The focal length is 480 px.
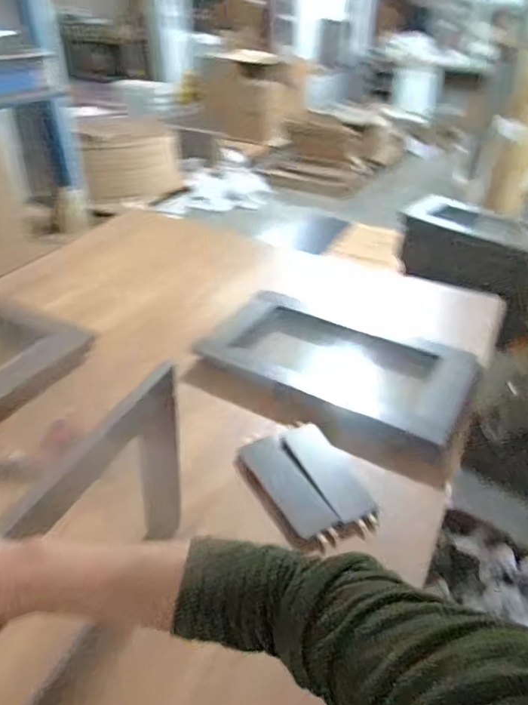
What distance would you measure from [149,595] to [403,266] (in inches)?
76.10

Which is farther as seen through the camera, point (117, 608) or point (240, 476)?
point (240, 476)

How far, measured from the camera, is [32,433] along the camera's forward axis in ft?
2.94

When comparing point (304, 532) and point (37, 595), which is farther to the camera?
point (304, 532)

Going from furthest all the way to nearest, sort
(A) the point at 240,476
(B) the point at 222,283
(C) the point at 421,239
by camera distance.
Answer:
(C) the point at 421,239
(B) the point at 222,283
(A) the point at 240,476

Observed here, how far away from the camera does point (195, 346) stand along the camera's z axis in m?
1.03

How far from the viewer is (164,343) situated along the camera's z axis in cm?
103.1

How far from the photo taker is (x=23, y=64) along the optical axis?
2.28m

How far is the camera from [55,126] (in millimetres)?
2486

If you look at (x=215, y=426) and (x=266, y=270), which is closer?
(x=215, y=426)

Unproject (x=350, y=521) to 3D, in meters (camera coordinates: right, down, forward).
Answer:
(0.128, 0.251, 0.702)

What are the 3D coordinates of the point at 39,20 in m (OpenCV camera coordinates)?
(-1.019, -1.511, 2.272)

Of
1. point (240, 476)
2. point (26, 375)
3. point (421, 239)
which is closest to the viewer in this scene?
point (240, 476)

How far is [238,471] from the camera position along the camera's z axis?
0.79 meters

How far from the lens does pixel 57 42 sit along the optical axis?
2.37 metres

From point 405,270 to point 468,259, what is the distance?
362mm

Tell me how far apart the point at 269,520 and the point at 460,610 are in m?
0.63

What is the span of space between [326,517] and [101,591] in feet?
1.37

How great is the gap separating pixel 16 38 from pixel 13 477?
89.75 inches

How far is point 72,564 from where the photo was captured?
13.90 inches

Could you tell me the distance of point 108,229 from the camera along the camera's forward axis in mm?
1704

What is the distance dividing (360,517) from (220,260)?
1248 mm

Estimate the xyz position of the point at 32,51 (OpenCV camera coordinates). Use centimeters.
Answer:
(-106.5, -138.1, 229.5)
